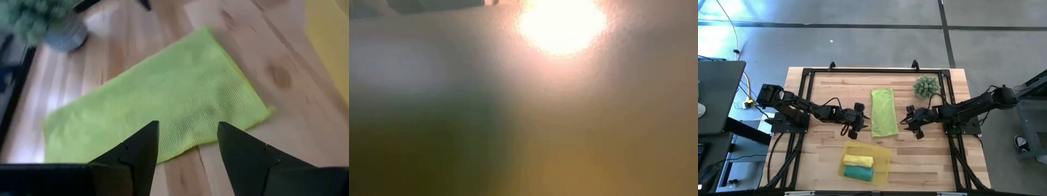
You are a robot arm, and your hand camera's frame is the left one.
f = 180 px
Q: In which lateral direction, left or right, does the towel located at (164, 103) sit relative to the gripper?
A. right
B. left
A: B. left
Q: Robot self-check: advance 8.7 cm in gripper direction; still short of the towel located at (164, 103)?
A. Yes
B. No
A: A. Yes
